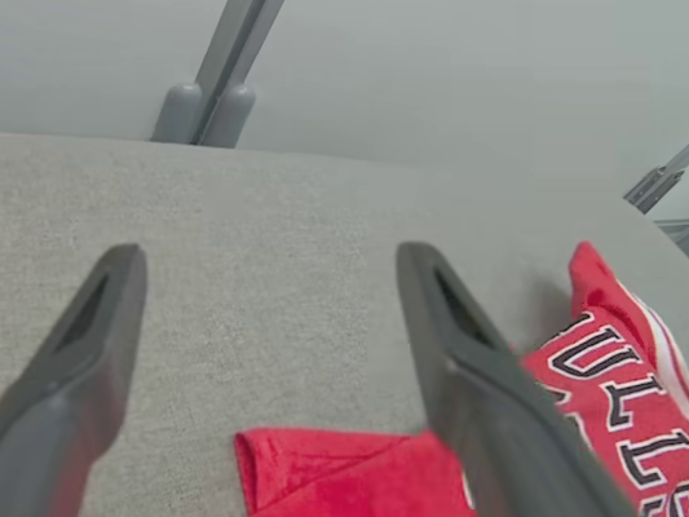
Input: Find the distance between the surface at x=453, y=52 and the jersey @ x=622, y=447. I need it in mm. Answer in JSON.
Output: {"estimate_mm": 600}
Input: Check which of the surface at x=678, y=266 and the surface at x=453, y=52 is farther from the camera. Answer in JSON.
Output: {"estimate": "surface at x=453, y=52"}
Input: Can you see whether the jersey @ x=622, y=447 or the surface at x=32, y=266 is farther from the camera? Answer in JSON.
Output: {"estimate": "jersey @ x=622, y=447"}
